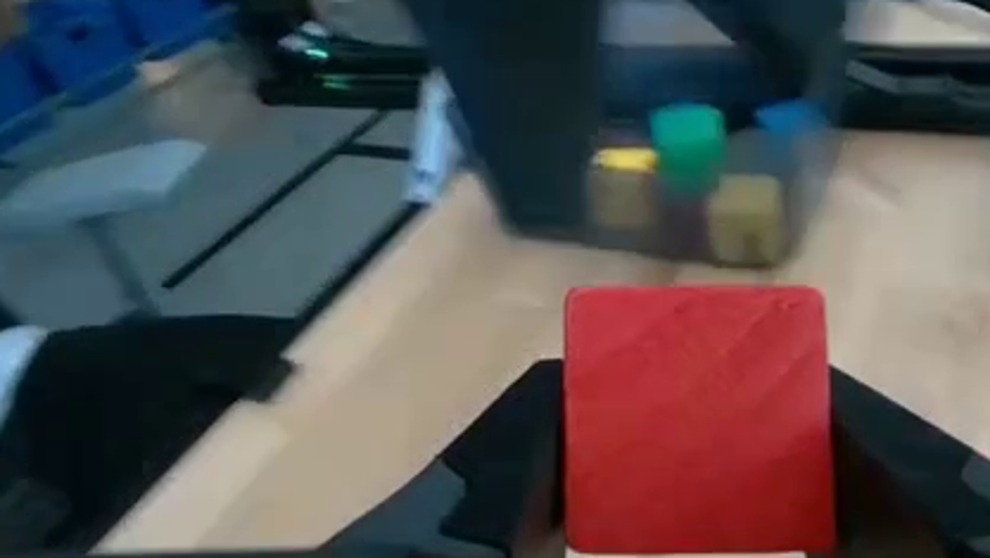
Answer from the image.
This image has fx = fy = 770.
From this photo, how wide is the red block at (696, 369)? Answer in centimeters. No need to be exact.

3

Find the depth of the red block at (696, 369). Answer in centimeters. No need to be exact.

9

